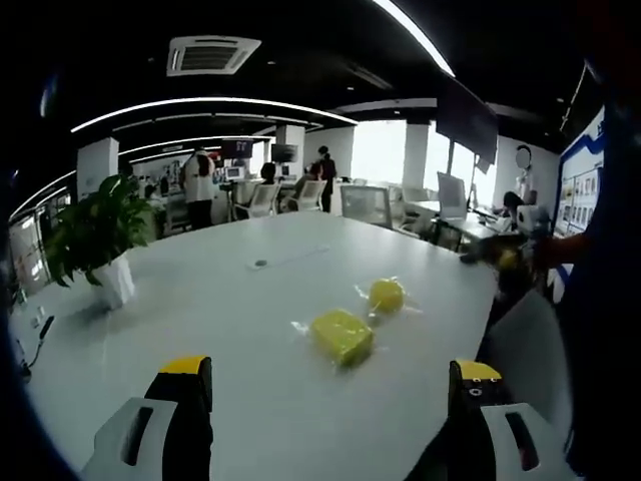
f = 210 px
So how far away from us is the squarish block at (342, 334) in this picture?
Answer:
Maybe 32.3 cm.
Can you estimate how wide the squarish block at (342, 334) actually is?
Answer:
About 10.3 cm.
